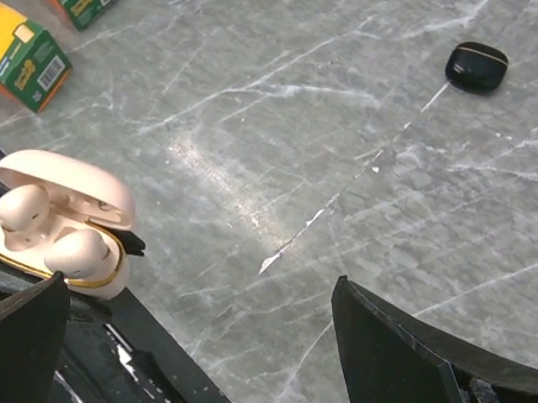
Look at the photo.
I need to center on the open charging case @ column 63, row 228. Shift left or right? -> Left.
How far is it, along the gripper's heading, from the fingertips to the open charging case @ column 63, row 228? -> Approximately 25 millimeters.
